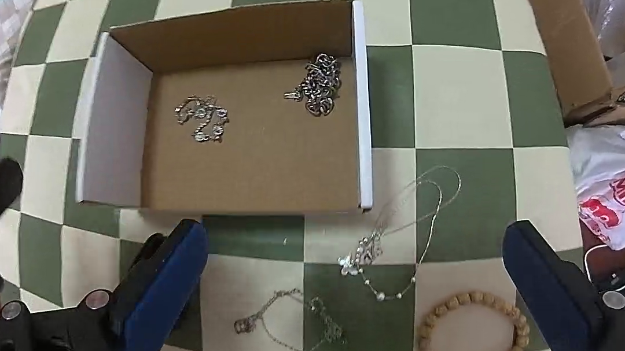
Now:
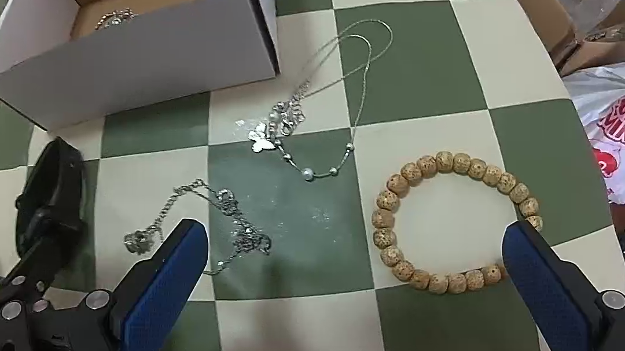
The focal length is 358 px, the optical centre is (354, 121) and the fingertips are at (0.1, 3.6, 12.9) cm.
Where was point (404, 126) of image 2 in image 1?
[454, 267]
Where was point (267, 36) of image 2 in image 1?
[360, 192]
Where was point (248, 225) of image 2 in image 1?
[333, 325]
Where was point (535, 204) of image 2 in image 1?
[527, 330]
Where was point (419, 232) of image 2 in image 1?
[448, 339]
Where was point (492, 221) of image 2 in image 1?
[497, 337]
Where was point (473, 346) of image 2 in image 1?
out of view
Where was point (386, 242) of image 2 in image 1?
[425, 344]
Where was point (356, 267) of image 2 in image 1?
out of view
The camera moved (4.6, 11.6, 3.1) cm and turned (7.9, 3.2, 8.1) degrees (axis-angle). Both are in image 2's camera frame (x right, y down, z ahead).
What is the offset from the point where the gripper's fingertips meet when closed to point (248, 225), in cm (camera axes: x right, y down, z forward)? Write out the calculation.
In image 1: (333, 325)
Lens distortion: too large to triangulate
Depth ≈ 15.8 cm
Right of the camera ≈ -5.0 cm
Down from the camera ≈ 4.9 cm
Offset = (right, down, depth) - fingertips = (-5.0, 4.9, 15.8) - (0.1, 3.6, 12.9) = (-5.1, 1.3, 2.9) cm
If I closed now, would that point be between the fingertips? no
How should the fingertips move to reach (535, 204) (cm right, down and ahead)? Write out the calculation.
In image 1: (527, 330)
Lens distortion: too large to triangulate
Depth ≈ 15.3 cm
Right of the camera ≈ 8.7 cm
Down from the camera ≈ 4.0 cm
Offset = (right, down, depth) - fingertips = (8.7, 4.0, 15.3) - (0.1, 3.6, 12.9) = (8.6, 0.4, 2.4) cm
If I closed now, would that point be between the fingertips? no
